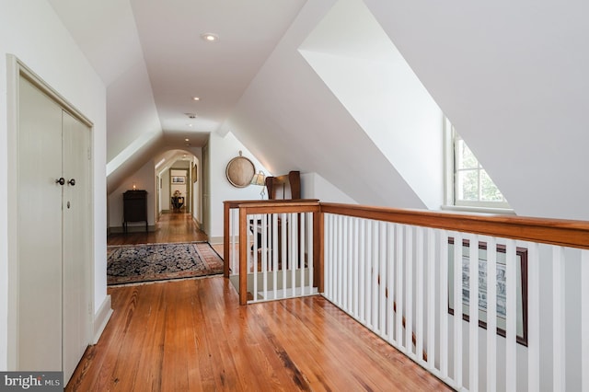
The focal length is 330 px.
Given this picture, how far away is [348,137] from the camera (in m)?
3.07

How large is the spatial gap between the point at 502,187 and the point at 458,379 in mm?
1262

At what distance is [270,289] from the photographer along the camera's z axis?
11.9 feet

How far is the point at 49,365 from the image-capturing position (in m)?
1.52

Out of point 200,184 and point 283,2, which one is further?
point 200,184

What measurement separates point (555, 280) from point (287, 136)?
11.0 ft

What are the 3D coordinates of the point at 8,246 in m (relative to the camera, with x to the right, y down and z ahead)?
(-1.01, 0.18, 1.15)

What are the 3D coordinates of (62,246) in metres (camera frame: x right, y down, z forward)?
(-1.25, 0.27, 1.75)

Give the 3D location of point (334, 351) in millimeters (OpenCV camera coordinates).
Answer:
(255, 987, 2070)

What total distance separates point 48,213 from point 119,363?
1013mm

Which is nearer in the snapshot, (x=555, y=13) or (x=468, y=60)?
(x=555, y=13)

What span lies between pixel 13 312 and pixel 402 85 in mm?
3052

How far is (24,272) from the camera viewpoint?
1.29m

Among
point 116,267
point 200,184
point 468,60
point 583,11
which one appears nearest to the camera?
point 583,11

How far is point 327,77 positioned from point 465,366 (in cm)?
278

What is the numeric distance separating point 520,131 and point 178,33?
243 centimetres

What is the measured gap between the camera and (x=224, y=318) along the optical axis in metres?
2.62

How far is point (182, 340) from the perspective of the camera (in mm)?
2248

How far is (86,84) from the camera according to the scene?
7.17 feet

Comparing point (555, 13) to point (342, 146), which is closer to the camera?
point (555, 13)

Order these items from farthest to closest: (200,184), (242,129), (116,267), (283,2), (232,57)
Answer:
(200,184)
(242,129)
(116,267)
(232,57)
(283,2)

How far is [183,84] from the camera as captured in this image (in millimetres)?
3686

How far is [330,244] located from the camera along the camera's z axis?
307 cm
